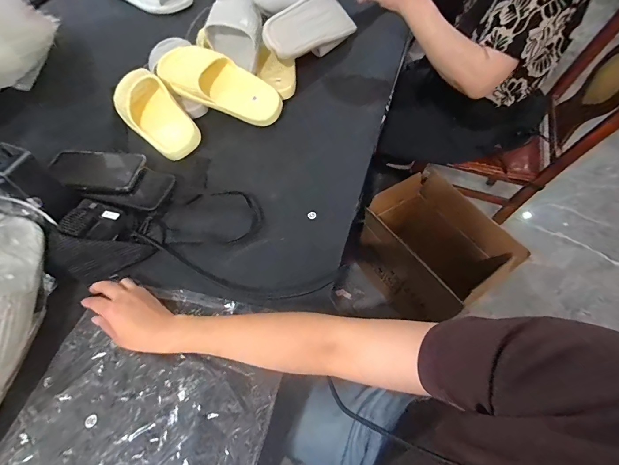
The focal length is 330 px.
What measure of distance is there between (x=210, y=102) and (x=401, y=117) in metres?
0.773

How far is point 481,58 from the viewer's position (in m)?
0.681

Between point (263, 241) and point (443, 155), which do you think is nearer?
point (263, 241)

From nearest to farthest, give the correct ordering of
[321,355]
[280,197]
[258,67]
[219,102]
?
1. [321,355]
2. [280,197]
3. [219,102]
4. [258,67]

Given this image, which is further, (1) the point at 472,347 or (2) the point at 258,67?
(2) the point at 258,67

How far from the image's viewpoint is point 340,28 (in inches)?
30.59

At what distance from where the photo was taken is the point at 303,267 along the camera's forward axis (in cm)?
48.2

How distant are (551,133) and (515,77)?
471 mm

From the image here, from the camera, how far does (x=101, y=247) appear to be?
0.480 meters

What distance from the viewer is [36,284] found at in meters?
0.431

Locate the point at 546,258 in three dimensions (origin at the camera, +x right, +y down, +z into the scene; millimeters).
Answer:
(1028, 114, 1414)

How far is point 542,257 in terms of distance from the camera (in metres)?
1.413

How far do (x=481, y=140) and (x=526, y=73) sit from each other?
9.97 inches

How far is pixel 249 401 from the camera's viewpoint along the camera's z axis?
1.296 ft

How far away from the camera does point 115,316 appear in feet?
1.323

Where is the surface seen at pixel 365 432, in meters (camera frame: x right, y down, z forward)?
(0.096, 0.343, 0.560)

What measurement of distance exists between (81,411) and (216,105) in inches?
21.16

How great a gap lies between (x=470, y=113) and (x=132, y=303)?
1.019 metres

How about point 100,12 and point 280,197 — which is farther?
point 100,12

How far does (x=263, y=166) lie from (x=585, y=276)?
5.036 feet

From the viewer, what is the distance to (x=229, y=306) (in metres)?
0.447

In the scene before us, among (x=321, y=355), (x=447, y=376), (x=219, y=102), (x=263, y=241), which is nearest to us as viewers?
(x=447, y=376)

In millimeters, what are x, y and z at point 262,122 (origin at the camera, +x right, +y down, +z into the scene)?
(-92, -216, 640)
